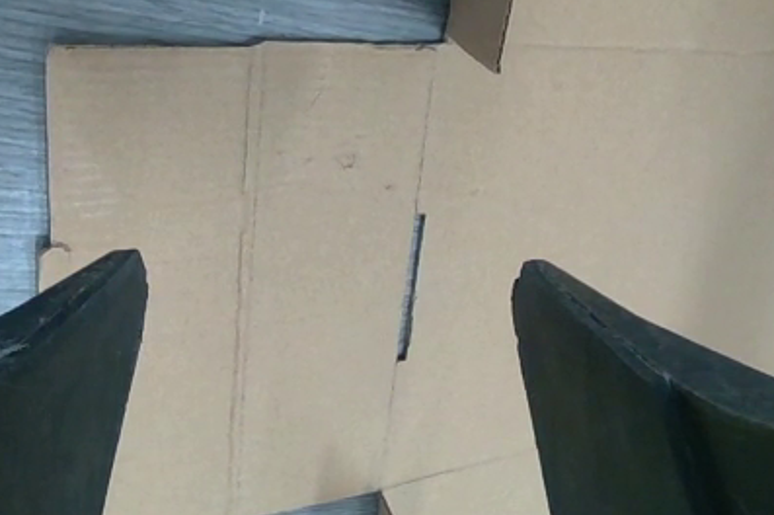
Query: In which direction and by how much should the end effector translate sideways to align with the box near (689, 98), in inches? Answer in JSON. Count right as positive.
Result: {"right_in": 5.8}
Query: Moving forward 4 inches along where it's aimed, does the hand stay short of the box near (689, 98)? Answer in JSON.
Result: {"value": true}
